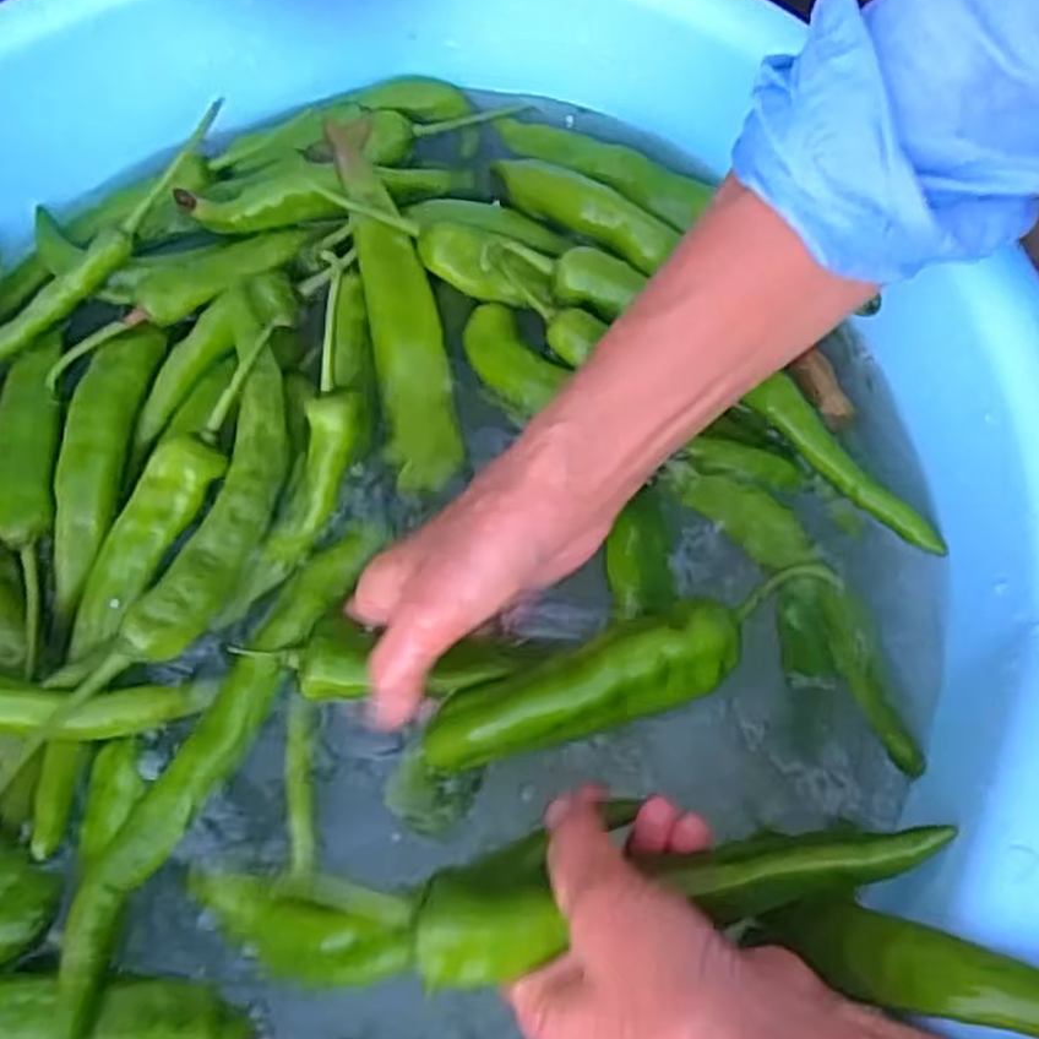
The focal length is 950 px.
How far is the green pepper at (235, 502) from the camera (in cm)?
40.3
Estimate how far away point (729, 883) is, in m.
0.300
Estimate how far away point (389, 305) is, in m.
0.424
